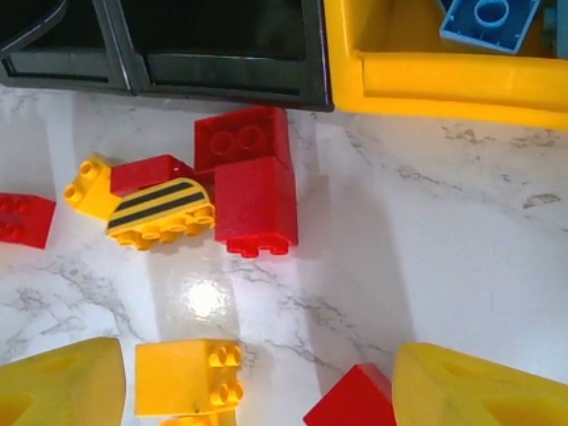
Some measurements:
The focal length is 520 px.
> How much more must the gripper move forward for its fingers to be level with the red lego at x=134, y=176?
18.0cm.
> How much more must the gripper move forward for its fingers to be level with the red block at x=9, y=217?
20.9cm.
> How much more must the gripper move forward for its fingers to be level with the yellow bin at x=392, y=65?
15.1cm.
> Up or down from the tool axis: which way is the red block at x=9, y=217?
Down.
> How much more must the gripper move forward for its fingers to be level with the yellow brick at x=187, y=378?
10.1cm.
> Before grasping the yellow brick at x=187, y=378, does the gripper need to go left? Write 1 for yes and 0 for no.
1
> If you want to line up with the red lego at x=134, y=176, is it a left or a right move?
Left.
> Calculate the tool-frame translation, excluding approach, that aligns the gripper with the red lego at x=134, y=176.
6.8cm left, 4.8cm down.
